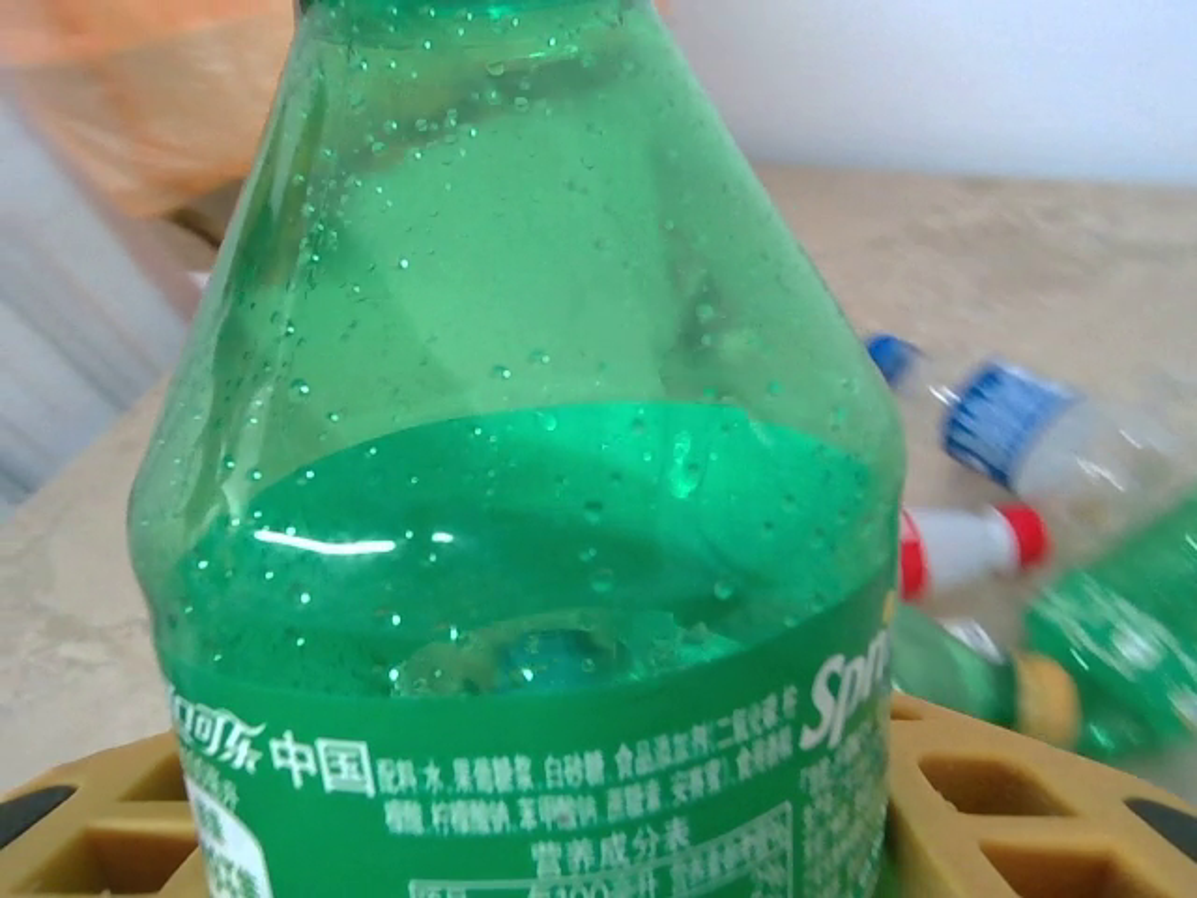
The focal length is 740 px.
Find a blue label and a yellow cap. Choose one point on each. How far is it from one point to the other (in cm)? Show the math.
Blue label: at (1003, 410), depth ~ 34.8 cm
Yellow cap: at (1050, 702), depth ~ 24.6 cm
Offset across the image ~ 11.1 cm
Depth offset = 34.8 - 24.6 = 10.2 cm
Distance = sqrt(offset across the image**2 + depth offset**2) = sqrt(11.1**2 + 10.2**2) = 15.1 cm
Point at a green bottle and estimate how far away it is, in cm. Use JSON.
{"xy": [513, 515], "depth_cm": 4.8}
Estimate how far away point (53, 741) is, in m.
0.430
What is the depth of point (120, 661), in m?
0.458
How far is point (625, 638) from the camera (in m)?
0.044
